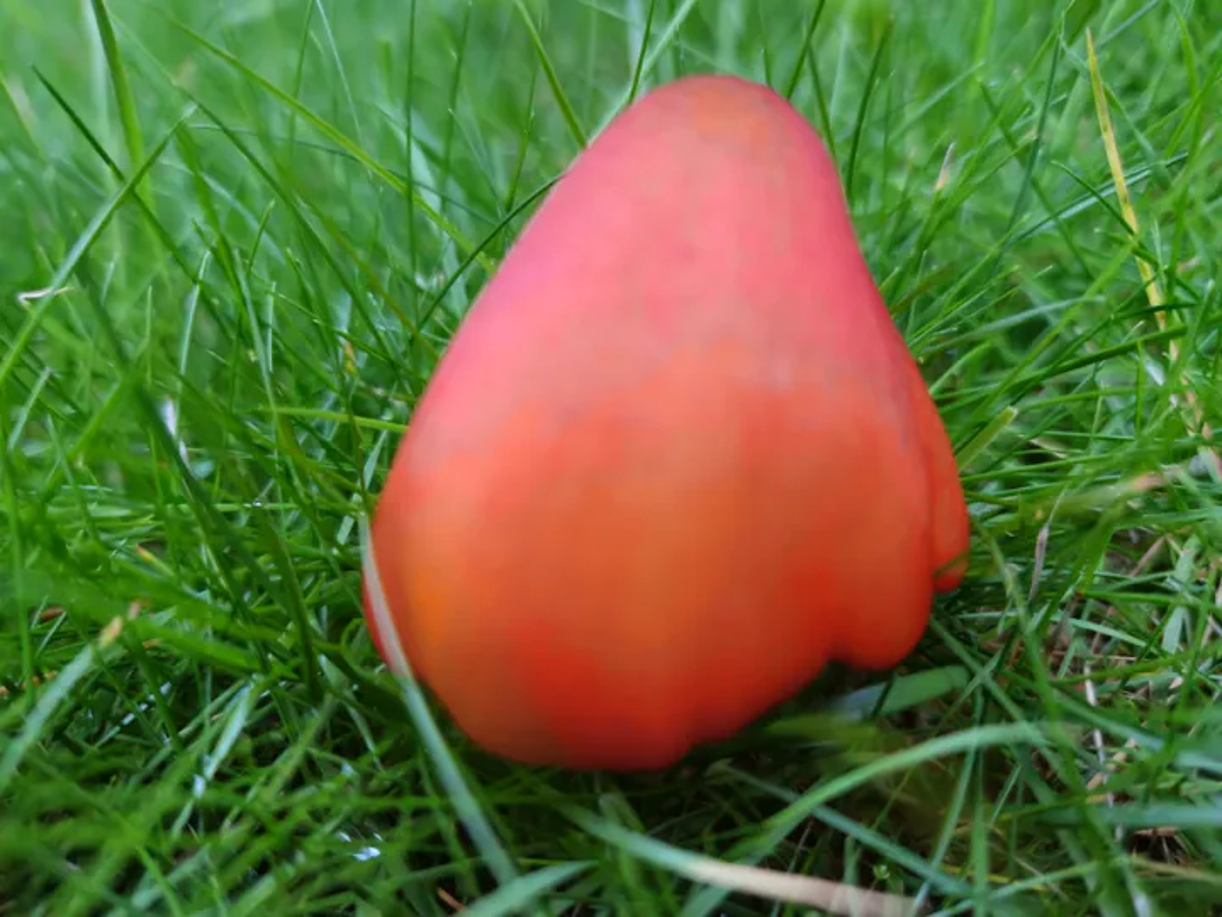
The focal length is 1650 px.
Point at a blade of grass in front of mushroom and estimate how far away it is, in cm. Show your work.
Pixel: (431, 727)
Endpoints: (360, 523), (503, 883)
Span in pixels = √((503 − 360)² + (883 − 523)²) = 387 px
True span ≈ 2.1 cm
Distance = focal length × true span ÷ span in pixels = 1650 × 2.1 ÷ 387 = 9.0 cm
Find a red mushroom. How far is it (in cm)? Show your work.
Pixel: (667, 454)
Endpoints: (550, 759), (795, 112)
Span in pixels = √((795 − 550)² + (759 − 112)²) = 692 px
True span ≈ 3.8 cm
Distance = focal length × true span ÷ span in pixels = 1650 × 3.8 ÷ 692 = 9.1 cm
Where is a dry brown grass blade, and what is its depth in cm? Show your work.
Pixel: (1134, 230)
Endpoints: (1087, 29), (1219, 471)
Span in pixels = √((1219 − 1087)² + (471 − 29)²) = 461 px
True span ≈ 3.7 cm
Distance = focal length × true span ÷ span in pixels = 1650 × 3.7 ÷ 461 = 13.2 cm
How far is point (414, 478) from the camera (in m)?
0.09
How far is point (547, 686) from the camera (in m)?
0.09
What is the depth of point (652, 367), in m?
0.09
